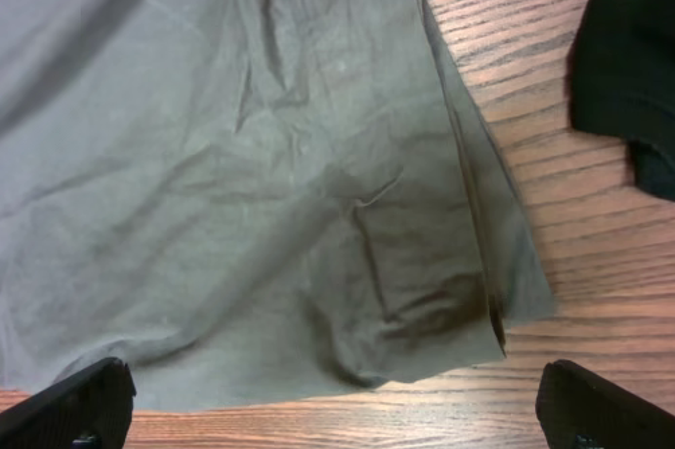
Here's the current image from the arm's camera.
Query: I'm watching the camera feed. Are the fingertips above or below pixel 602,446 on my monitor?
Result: In the picture, the fingertips are above pixel 602,446.
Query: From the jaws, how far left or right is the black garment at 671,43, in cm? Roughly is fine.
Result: About 12 cm right.
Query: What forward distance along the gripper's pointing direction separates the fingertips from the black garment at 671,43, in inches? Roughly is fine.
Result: That'd be 4 in.
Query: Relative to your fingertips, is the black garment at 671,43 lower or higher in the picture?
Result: In the picture, the black garment at 671,43 appears higher than the fingertips.
